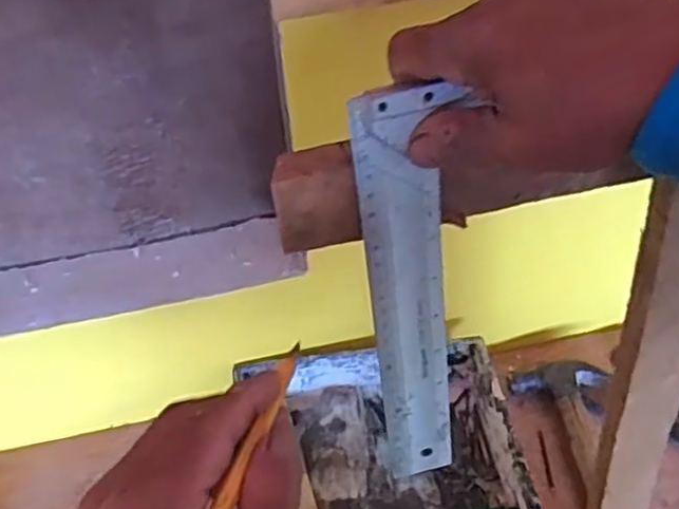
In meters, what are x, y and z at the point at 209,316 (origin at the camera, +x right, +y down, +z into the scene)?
(-0.191, 0.091, 1.026)

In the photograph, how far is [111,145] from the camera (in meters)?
0.764

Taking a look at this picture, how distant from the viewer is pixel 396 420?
0.427 m

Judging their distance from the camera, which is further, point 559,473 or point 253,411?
point 559,473

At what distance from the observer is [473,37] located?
28.0 centimetres

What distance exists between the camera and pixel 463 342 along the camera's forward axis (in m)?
0.825

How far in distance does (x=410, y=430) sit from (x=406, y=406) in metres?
0.021

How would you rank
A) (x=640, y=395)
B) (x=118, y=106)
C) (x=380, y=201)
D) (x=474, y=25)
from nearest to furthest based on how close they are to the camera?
(x=474, y=25) < (x=380, y=201) < (x=640, y=395) < (x=118, y=106)

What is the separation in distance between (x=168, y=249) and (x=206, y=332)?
0.242 meters

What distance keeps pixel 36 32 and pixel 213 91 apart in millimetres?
182

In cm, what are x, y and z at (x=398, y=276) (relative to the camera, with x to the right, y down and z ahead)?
(3.0, 1.2, 36.8)

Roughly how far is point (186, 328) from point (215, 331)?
0.043 meters

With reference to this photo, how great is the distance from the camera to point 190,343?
1021 mm

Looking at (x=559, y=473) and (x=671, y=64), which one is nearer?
(x=671, y=64)

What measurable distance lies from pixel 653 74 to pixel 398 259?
0.149 m

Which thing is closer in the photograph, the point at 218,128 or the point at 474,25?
the point at 474,25

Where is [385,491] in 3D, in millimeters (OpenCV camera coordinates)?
(47, 246, 729)

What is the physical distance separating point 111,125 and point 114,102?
0.083 ft

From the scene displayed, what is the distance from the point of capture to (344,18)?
59.1 cm

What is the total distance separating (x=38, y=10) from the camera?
0.678 metres

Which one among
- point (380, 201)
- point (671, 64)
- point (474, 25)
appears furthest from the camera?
point (380, 201)

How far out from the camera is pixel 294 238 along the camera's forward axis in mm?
355

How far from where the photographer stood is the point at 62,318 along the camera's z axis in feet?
2.380
